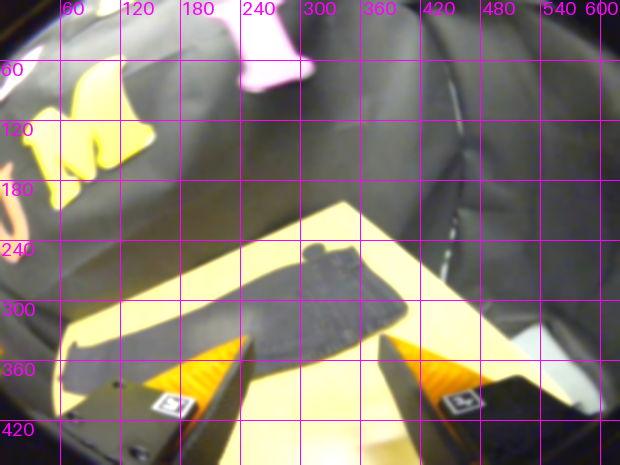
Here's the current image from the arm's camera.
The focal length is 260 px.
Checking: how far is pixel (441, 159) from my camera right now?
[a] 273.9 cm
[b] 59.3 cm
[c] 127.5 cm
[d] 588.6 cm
b
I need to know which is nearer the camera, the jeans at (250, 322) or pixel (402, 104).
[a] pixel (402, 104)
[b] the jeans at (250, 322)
b
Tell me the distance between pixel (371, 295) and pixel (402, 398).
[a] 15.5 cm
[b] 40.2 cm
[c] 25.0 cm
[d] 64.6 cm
c
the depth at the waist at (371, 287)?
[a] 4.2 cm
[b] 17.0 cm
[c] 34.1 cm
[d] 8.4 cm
c
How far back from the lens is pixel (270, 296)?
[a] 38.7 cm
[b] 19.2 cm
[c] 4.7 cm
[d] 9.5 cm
a
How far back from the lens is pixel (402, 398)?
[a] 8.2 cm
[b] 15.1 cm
a
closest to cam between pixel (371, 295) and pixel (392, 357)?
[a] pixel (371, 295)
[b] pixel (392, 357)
b
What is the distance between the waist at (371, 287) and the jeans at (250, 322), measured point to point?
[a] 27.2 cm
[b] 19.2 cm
b
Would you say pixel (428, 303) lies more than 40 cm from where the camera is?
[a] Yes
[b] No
b
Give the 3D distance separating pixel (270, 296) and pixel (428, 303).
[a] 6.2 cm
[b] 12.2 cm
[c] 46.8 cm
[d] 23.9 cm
d
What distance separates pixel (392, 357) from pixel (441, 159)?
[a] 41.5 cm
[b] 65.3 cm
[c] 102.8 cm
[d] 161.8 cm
b
